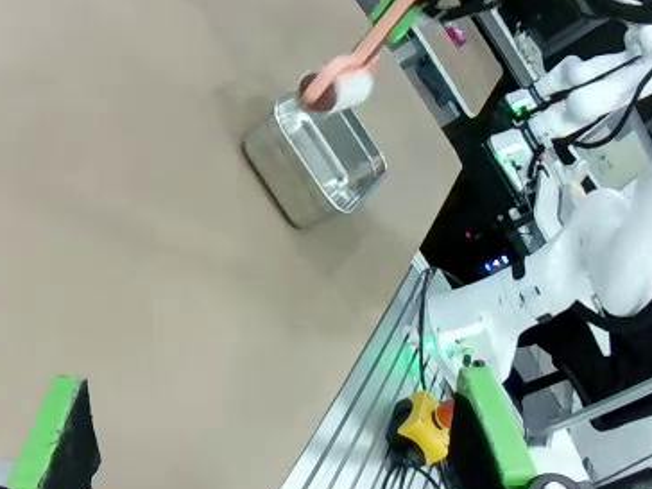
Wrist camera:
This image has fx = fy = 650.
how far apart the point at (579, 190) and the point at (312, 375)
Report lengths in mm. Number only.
2650

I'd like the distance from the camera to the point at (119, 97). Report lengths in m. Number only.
0.504

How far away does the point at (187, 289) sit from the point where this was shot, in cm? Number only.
47.2

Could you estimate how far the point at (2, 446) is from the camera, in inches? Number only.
11.9

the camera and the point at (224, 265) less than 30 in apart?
yes

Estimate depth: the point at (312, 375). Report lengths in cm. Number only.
54.8

